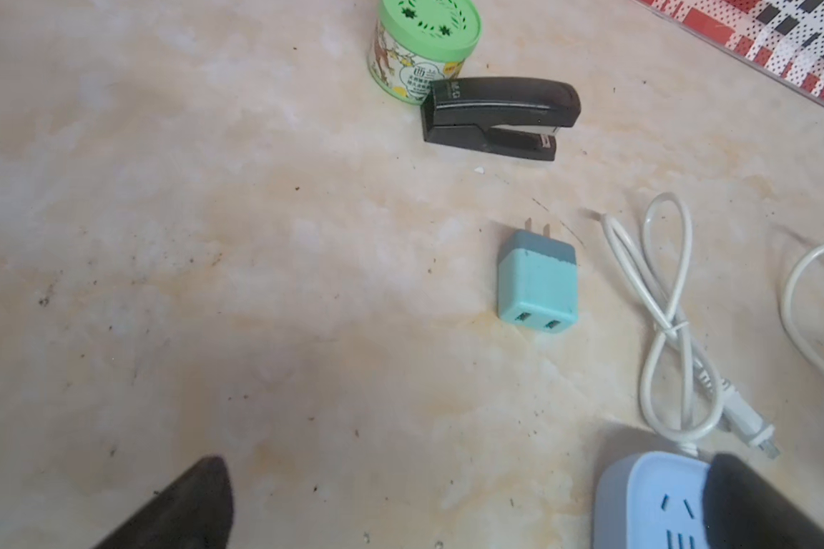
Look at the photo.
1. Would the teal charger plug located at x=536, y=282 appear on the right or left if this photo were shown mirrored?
Left
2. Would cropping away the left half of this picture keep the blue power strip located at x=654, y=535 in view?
Yes
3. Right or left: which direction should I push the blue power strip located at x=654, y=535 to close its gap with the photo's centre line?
Left
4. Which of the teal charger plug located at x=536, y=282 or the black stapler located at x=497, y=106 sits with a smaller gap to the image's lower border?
The teal charger plug
